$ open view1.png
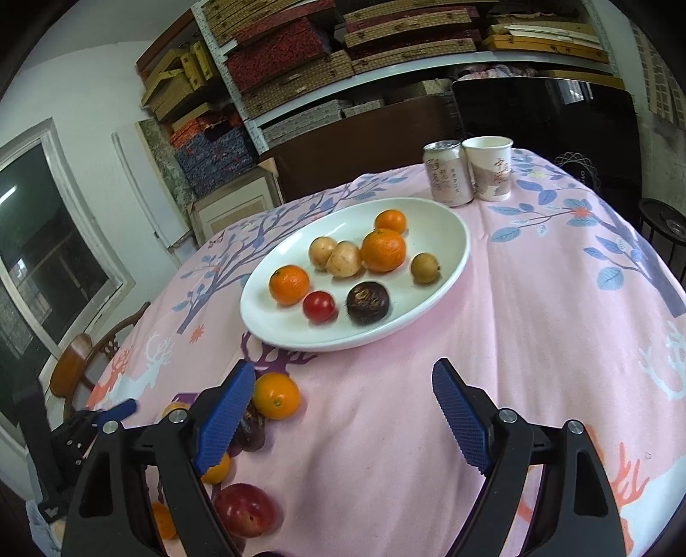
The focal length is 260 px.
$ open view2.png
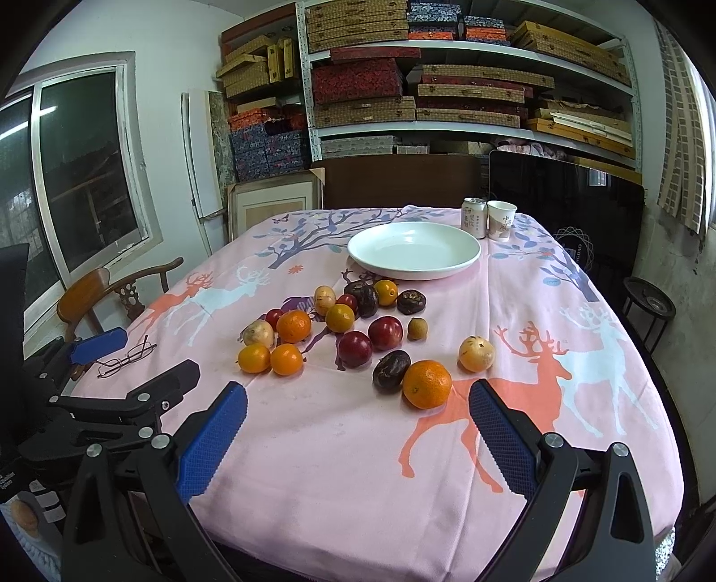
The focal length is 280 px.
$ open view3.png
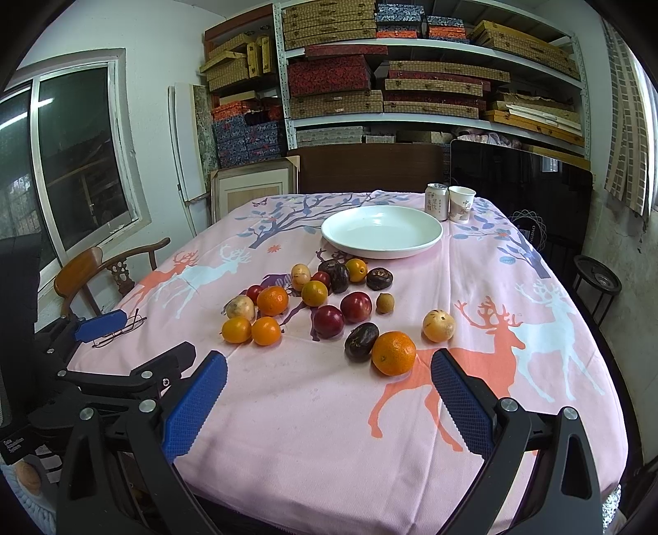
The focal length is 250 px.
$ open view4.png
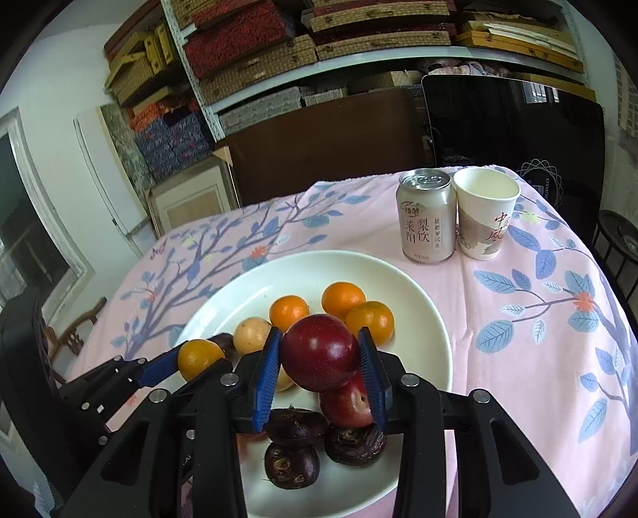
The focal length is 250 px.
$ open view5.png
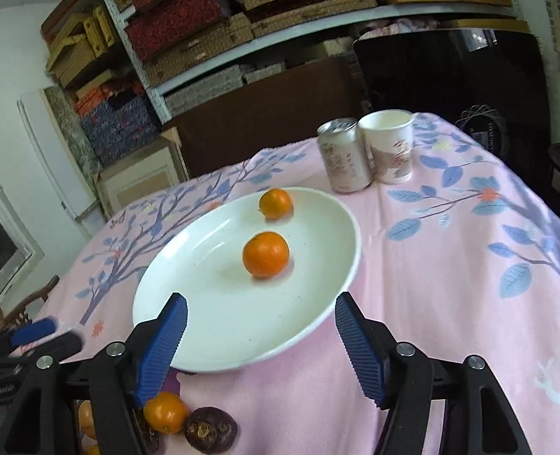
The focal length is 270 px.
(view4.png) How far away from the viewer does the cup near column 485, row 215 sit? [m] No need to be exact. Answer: Close to 0.19 meters.
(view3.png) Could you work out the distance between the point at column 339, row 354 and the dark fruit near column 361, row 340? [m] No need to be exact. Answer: It's about 0.04 meters.
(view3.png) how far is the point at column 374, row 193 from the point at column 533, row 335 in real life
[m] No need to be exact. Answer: Around 0.68 meters.
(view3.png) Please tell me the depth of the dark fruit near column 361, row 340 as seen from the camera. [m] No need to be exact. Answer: I'd estimate 0.26 meters.
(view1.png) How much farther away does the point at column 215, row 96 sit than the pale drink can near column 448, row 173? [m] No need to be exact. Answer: The point at column 215, row 96 is farther by 0.83 meters.
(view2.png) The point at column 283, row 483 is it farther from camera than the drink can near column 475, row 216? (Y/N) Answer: N.
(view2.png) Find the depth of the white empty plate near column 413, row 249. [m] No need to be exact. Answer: 0.55 meters, roughly.
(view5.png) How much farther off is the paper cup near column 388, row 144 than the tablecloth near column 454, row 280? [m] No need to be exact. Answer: My estimate is 0.11 meters.
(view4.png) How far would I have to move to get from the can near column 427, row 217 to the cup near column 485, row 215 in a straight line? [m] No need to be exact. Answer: Around 0.06 meters, point to point.
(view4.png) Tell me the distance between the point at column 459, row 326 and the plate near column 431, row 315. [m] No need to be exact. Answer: Looks like 0.04 meters.
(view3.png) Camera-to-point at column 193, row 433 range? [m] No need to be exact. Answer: 0.07 meters.
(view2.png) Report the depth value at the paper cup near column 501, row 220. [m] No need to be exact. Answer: About 0.55 meters.
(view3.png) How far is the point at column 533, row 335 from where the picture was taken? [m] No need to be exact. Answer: The camera is 0.26 meters from the point at column 533, row 335.
